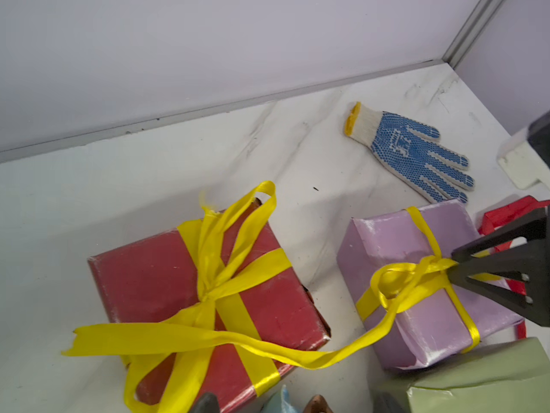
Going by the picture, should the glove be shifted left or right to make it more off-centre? right
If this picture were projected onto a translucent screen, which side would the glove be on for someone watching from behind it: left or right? left
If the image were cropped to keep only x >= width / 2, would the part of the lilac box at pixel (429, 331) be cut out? no
